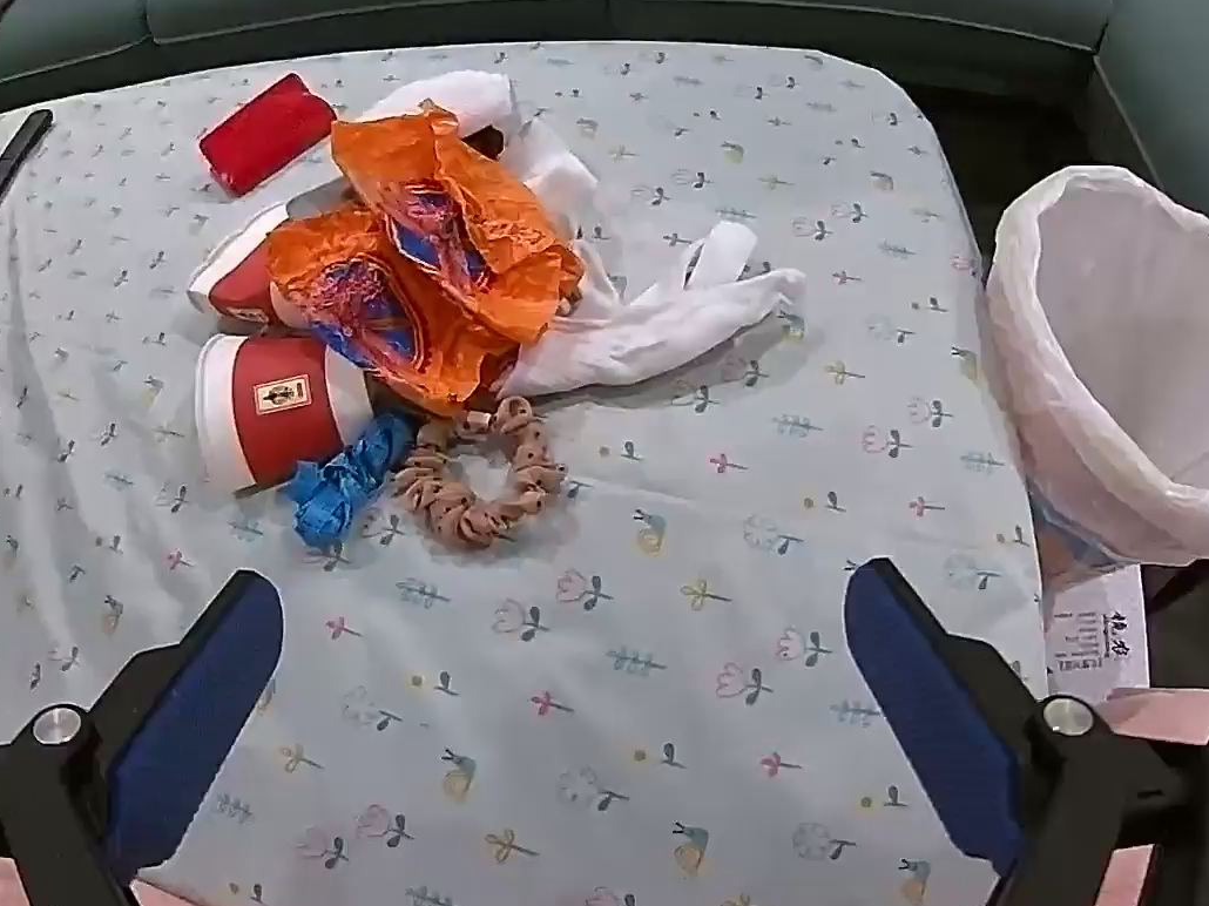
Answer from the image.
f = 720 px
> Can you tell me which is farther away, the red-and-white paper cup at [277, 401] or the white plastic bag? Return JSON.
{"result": "white plastic bag"}
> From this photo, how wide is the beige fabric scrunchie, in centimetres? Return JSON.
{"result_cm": 6.8}
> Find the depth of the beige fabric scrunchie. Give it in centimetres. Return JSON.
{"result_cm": 30.6}
